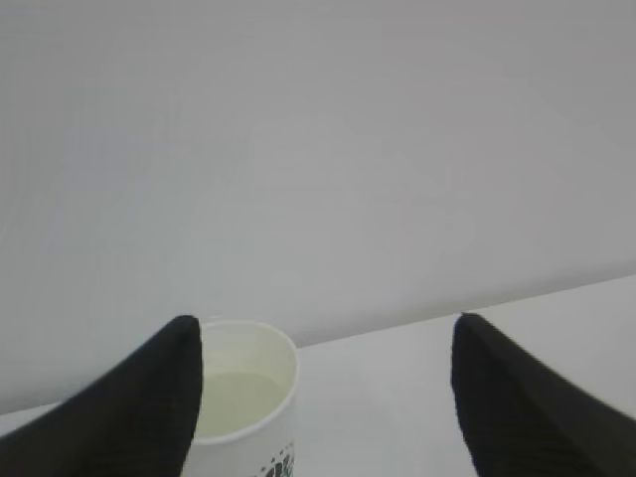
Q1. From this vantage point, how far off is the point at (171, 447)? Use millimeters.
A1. 93 mm from the camera.

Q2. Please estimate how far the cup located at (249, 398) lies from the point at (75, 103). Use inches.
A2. Close to 8.6 in.

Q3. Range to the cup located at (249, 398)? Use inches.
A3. Somewhere near 10.9 in.

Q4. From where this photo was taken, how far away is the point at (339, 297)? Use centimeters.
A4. Close to 45.7 cm.

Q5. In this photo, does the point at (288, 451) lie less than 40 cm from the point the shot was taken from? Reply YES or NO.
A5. YES

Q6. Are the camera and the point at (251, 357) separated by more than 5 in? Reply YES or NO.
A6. YES

